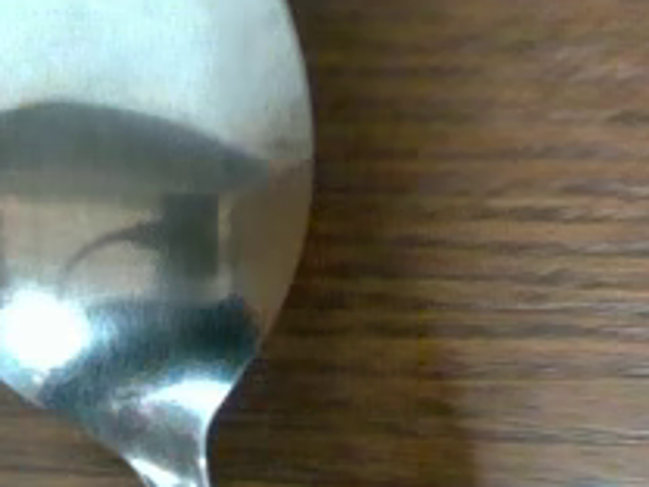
Question: What's the distance from my viewpoint to the shiny steel spoon at (110,117)? Reply in plain English.
Answer: The camera is 9.2 centimeters from the shiny steel spoon at (110,117).

Question: Is pixel (578,416) less than 25 centimeters out from the lens? (yes/no)
Answer: yes

Question: the depth at pixel (173,441)? Reply in plain English.
Answer: It's about 9.7 centimeters away.

